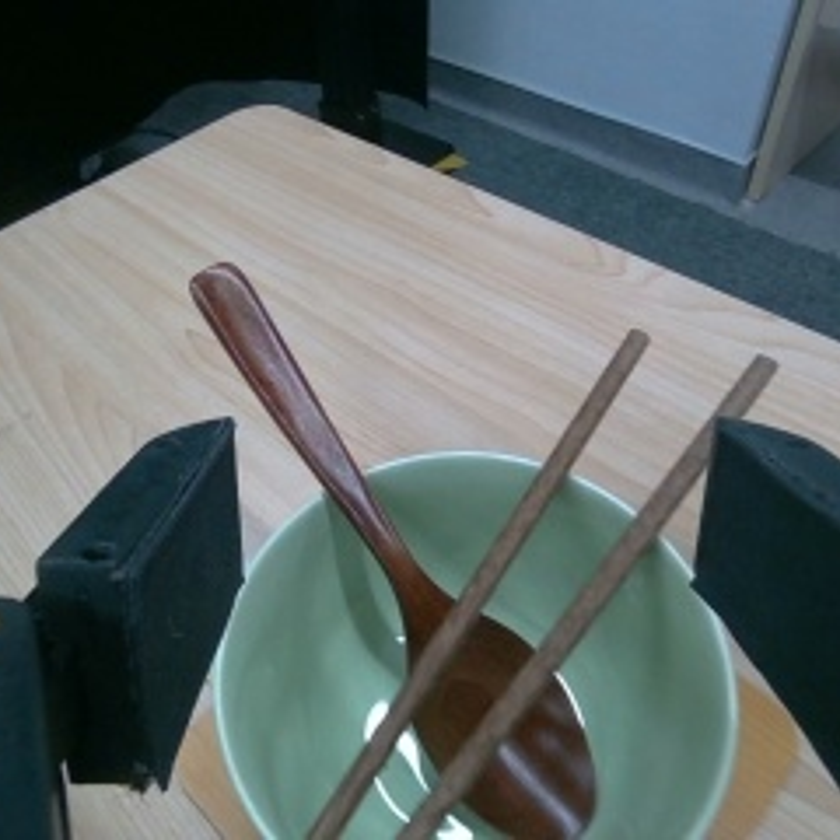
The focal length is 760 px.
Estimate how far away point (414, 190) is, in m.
0.440
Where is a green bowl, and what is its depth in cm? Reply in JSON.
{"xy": [309, 677], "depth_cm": 22.1}
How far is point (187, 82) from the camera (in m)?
1.551
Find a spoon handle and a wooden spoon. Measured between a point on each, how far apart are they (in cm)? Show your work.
Spoon handle: at (225, 299), depth ~ 21.2 cm
Wooden spoon: at (530, 796), depth ~ 19.4 cm
Offset across the image ~ 15.4 cm
Depth offset = 21.2 - 19.4 = 1.8 cm
Distance = sqrt(offset across the image**2 + depth offset**2) = sqrt(15.4**2 + 1.8**2) = 15.5 cm
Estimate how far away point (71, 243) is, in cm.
42.4
